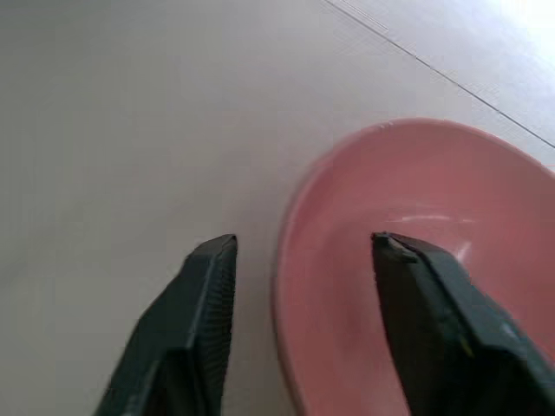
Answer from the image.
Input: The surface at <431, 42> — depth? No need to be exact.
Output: 247 mm
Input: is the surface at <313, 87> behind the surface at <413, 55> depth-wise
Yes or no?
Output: no
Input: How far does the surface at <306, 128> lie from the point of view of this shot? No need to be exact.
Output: 177 mm
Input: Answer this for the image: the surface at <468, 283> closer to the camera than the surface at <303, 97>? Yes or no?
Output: yes
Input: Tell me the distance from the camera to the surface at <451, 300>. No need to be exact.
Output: 62 mm
